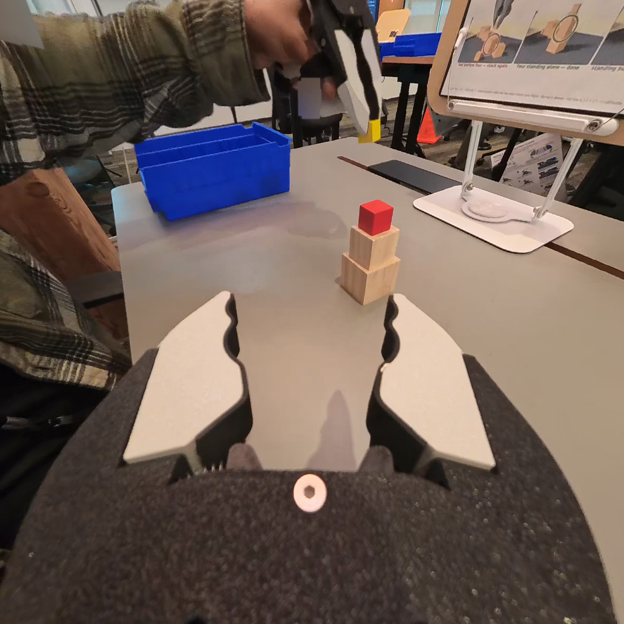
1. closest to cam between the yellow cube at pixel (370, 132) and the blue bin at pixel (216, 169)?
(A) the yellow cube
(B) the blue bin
(A)
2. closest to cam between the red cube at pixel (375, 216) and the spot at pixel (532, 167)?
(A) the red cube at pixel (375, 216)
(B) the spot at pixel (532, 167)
(A)
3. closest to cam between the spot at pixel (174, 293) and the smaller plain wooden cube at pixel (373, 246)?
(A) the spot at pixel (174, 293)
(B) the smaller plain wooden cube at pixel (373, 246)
(B)
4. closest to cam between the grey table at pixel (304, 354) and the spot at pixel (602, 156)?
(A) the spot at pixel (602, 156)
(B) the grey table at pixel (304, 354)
(B)
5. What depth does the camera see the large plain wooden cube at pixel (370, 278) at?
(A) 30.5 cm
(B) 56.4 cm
(A)
